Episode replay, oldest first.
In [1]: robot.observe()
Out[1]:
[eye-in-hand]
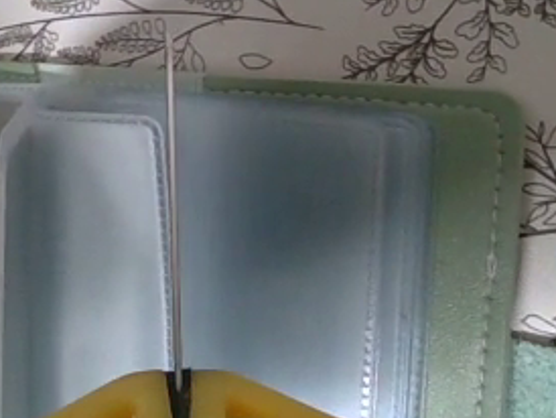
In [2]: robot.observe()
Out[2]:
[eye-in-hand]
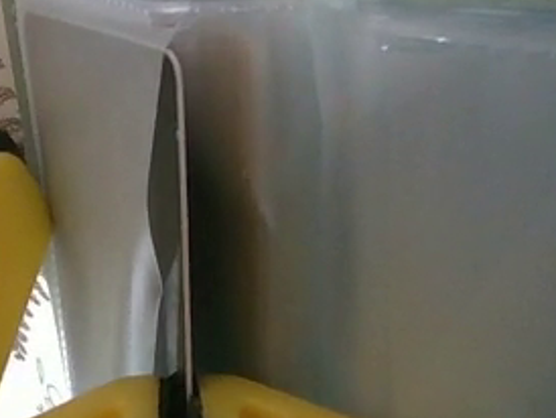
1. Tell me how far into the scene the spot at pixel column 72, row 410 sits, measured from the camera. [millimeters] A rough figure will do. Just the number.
81
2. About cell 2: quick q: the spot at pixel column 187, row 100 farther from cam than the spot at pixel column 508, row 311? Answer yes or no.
yes
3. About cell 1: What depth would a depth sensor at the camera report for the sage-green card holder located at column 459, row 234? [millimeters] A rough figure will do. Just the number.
141
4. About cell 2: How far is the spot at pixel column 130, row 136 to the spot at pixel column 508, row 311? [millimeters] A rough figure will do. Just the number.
58
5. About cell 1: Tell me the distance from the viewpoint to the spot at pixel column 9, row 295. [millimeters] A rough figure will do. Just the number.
178
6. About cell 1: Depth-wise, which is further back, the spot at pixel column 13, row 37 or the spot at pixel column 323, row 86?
spot at pixel column 13, row 37
